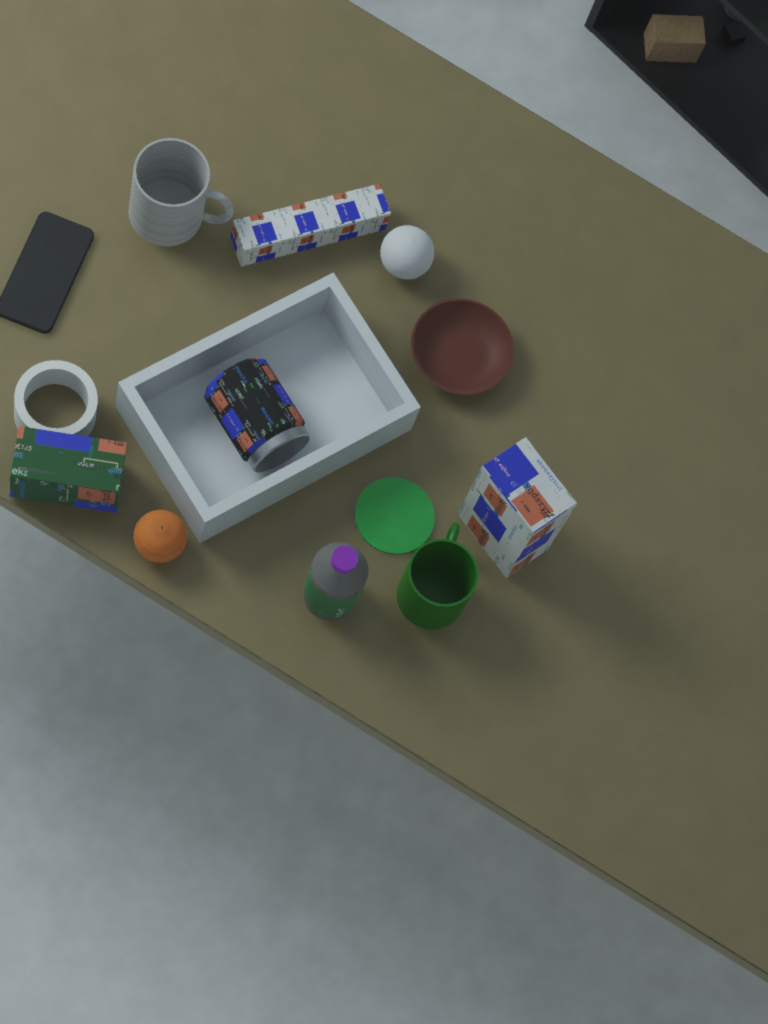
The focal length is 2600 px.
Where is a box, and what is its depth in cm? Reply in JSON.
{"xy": [516, 507], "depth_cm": 297.6}
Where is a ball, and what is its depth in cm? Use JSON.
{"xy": [407, 252], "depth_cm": 318.1}
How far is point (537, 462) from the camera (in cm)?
299.9
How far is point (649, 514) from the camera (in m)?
3.180
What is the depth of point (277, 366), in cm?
317.1
